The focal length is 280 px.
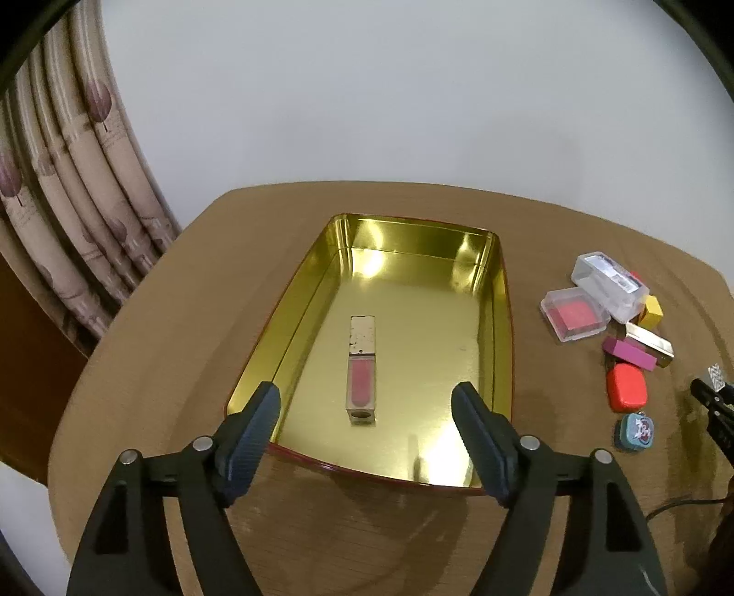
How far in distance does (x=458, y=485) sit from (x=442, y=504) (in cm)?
1.8

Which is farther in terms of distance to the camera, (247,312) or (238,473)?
(247,312)

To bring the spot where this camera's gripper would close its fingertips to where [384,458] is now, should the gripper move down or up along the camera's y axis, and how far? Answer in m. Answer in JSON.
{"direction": "down", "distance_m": 0.073}

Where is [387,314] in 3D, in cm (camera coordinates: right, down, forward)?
(2.3, 0.3, 26.8)

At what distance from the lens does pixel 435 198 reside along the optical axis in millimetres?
397

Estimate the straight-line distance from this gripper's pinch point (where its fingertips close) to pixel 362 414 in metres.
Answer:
0.079

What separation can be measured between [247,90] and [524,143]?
44.7cm

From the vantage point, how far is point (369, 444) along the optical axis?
0.636ft

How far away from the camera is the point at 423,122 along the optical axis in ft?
1.081

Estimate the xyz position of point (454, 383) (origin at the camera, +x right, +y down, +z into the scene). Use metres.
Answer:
(0.074, 0.059, 0.218)

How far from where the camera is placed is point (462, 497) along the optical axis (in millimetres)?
159

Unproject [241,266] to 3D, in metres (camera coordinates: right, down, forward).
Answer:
(-0.160, -0.059, 0.343)

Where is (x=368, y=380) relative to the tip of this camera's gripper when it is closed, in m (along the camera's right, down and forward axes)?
(0.003, 0.016, 0.072)

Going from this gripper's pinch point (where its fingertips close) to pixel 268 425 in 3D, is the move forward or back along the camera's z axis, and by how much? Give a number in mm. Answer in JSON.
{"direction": "back", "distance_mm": 39}

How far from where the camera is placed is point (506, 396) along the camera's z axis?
0.163 m

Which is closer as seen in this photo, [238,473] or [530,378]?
[238,473]

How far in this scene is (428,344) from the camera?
0.800ft

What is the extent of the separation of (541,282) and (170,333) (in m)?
0.441

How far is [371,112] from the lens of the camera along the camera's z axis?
0.338m

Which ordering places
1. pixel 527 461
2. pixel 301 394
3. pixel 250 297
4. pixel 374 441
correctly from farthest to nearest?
pixel 250 297
pixel 301 394
pixel 374 441
pixel 527 461

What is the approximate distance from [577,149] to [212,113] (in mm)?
623

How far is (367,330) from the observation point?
0.231 metres

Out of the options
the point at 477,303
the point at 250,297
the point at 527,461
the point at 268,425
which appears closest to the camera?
the point at 527,461

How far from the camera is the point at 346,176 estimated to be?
44.0 centimetres

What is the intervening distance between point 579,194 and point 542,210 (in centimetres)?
7.2

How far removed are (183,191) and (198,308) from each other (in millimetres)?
477
